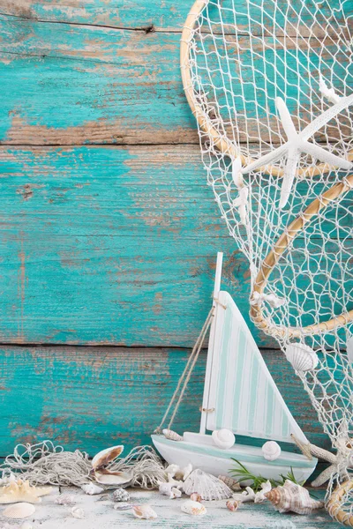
* **estimated depth of the surface at x=224, y=355:** 1.05 m
* **estimated depth of the toy sailboat @ x=236, y=403:** 1.04 m
* **estimated depth of the wooden boat hull @ x=224, y=462:** 1.02 m
* **estimated depth of the boat mast @ x=212, y=343:** 1.06 m
* **estimated depth of the surface at x=314, y=240:** 1.10 m
